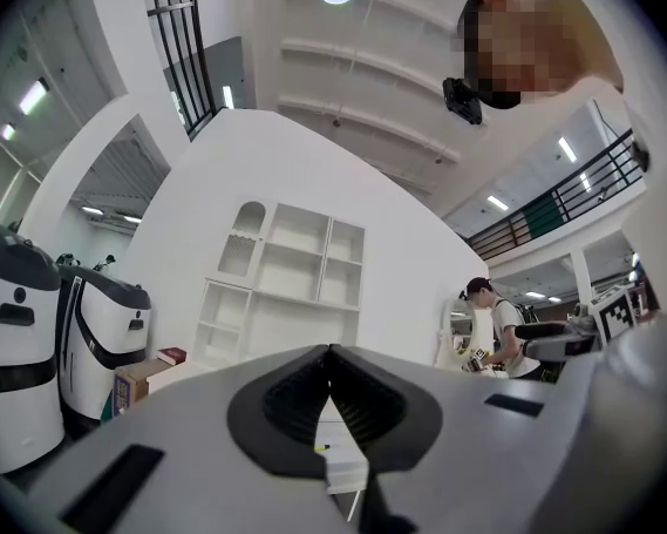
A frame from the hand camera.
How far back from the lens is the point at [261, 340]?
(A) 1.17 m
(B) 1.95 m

A

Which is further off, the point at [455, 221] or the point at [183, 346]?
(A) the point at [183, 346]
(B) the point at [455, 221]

B

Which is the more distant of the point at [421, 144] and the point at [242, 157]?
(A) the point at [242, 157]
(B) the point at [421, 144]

B

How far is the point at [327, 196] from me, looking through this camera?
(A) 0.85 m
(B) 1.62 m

B

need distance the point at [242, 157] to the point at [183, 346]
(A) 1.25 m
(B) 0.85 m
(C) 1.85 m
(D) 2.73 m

C

